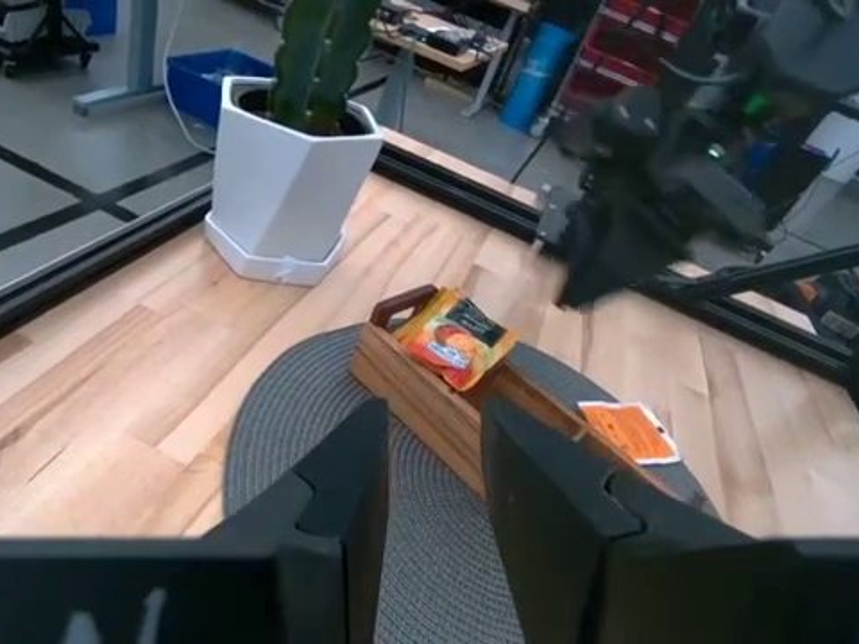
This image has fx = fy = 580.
The real-world width of the orange sachet at (457, 340) is close to 66 millimetres.
The green cactus at (326, 29) appears at a camera distance of 411 millimetres.
